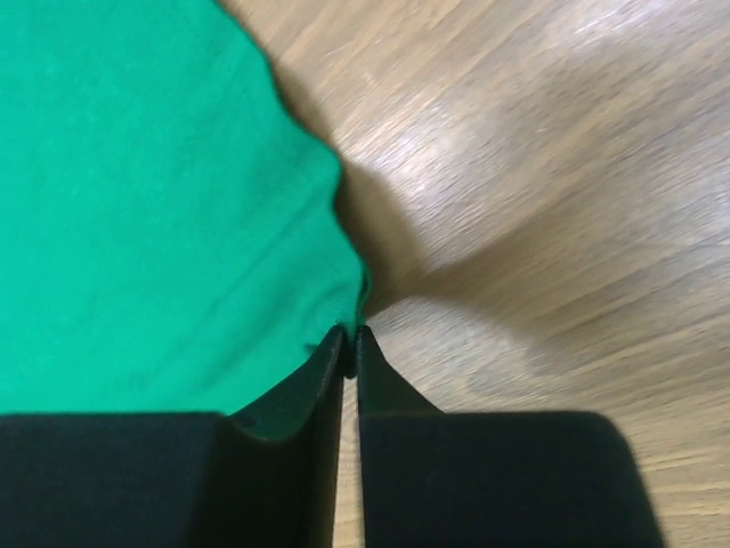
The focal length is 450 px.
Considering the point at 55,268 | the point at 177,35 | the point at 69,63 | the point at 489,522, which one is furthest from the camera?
the point at 55,268

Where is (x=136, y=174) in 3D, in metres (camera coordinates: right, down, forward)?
(-0.101, -0.045, 0.194)

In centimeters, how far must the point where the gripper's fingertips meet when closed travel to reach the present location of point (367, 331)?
1.1

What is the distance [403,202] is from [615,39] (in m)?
0.072

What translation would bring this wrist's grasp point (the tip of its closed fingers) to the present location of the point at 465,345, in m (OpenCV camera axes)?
(0.040, 0.005, 0.009)

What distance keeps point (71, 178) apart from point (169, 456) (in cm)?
23.2

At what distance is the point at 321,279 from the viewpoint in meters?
0.169

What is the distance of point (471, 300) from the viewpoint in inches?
5.93

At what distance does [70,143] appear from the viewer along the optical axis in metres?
0.207

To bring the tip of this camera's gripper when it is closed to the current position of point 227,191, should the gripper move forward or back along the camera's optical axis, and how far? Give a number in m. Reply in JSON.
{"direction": "forward", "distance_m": 0.025}

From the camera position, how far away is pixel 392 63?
0.135 metres

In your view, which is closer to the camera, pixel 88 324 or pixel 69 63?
pixel 69 63

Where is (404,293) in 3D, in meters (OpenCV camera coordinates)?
(0.013, 0.006, 0.161)

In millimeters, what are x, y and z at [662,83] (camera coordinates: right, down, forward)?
(72, -47, 108)

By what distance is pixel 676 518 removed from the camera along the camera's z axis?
14.5 cm

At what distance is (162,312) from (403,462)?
8.57 inches

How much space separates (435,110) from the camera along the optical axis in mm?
134

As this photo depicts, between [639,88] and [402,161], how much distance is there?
0.067 metres

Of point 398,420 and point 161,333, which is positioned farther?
point 161,333

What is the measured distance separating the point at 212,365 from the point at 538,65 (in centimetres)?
18.6

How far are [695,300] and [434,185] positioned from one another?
80 millimetres

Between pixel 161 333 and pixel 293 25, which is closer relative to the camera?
pixel 293 25

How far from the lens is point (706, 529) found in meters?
0.142

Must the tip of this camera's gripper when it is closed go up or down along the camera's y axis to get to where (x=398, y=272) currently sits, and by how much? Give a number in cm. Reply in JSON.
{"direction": "up", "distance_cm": 2.1}

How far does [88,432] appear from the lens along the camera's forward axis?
0.034 meters

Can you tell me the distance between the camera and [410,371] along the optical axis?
0.173 m

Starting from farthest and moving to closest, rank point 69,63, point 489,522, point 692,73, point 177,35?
point 69,63, point 177,35, point 692,73, point 489,522
